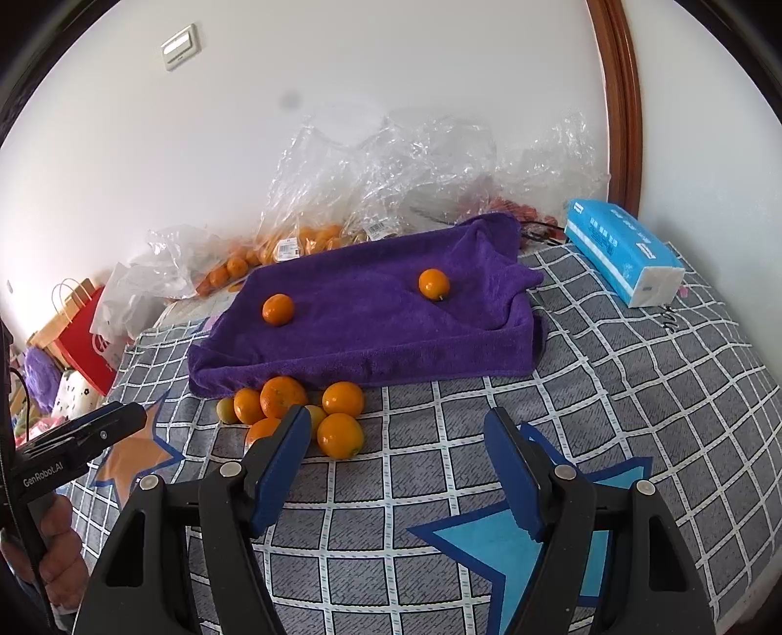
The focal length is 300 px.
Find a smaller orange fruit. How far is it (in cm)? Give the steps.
Location: (278, 309)
Endpoints: (278, 293), (278, 326)
Size in the image = 326 − 293 = 33 px
Real size ≈ 3.8 cm
Depth = focal length × real size / size in the image = 300 × 3.8 / 33 = 34.5 cm
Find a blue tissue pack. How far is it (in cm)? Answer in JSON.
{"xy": [641, 269], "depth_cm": 21.3}
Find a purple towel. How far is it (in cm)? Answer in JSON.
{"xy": [362, 325], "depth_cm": 31.4}
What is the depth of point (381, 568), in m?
0.139
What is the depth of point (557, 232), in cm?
37.7
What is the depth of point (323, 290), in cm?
37.9
